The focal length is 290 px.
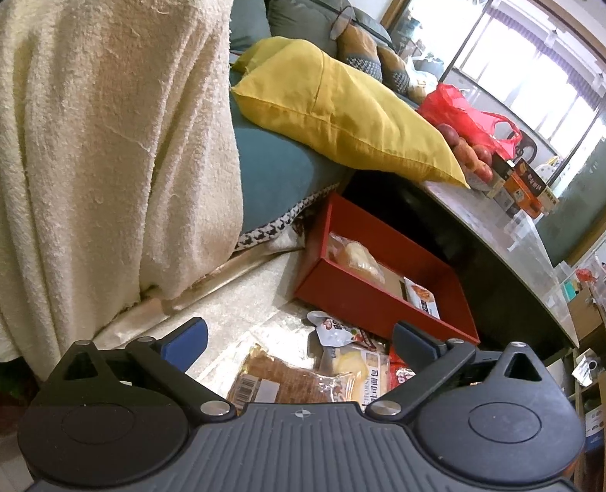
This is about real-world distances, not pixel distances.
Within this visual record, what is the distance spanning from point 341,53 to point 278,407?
4.922 ft

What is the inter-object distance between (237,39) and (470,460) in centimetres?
100.8

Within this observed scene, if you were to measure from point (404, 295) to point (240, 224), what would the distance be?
32.2 cm

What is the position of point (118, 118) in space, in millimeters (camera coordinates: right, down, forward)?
(-95, -66, 116)

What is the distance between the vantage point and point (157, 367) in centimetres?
7.5

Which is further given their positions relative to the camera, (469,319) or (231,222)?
(469,319)

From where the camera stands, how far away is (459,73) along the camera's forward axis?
2.853m

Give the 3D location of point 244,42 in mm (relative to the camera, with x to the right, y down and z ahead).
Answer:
(-186, -656, 749)

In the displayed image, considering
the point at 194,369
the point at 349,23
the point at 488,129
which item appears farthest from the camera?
the point at 349,23

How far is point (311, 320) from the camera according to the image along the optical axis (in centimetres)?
32.9

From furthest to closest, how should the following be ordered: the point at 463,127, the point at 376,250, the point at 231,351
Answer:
the point at 463,127
the point at 376,250
the point at 231,351

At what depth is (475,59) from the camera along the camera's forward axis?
2.636 meters

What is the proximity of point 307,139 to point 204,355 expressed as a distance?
275mm

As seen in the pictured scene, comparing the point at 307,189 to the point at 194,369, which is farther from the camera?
the point at 307,189

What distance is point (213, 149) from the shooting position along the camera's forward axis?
22.8cm

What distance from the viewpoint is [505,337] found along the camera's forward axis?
469 mm

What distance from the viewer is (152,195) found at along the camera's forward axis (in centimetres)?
17.6

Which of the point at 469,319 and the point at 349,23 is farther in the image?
the point at 349,23

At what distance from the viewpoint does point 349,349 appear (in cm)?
31.0

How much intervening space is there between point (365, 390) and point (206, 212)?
243mm

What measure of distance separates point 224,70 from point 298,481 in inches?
9.77

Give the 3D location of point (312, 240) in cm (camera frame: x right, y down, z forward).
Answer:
(1.3, -0.8, 38.5)

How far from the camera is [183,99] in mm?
143
